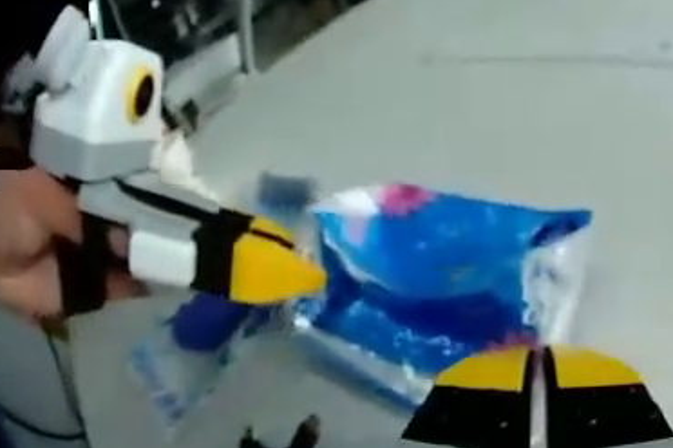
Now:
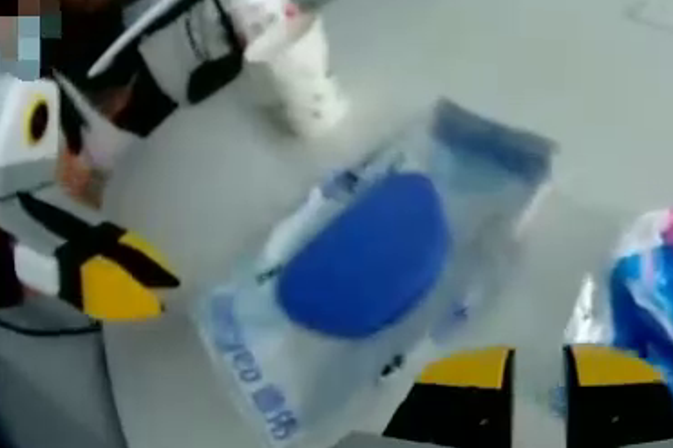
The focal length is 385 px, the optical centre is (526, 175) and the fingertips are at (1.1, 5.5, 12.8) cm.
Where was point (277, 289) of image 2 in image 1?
[173, 330]
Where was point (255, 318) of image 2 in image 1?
[159, 350]
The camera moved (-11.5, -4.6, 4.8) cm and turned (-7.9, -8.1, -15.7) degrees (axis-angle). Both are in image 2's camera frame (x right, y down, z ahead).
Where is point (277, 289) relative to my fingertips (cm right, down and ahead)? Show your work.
Match in image 1: (173, 330)
Lens distortion: large, but it mostly cancels out here
Without the rotation = (173, 330) rotated by (7.9, 8.1, 15.7) degrees = (252, 179)
Parallax in y = 179 - 289 = -110 px
Pixels from centre = 179 - 175 = 4 px
Depth = (focal length * move down - pixels from centre * move ahead) / parallax = (385 * (-4.6) - 4 * 4.8) / (-110) = (-1771 - 19.2) / (-110) = -1790.2 / (-110) = 16.3 cm
Right of the camera ≈ -12.9 cm
Down from the camera ≈ 6.0 cm
Offset = (right, down, depth) - fingertips = (-12.9, 6.0, 16.3) - (1.1, 5.5, 12.8) = (-14.0, 0.5, 3.5) cm
Between the fingers? no
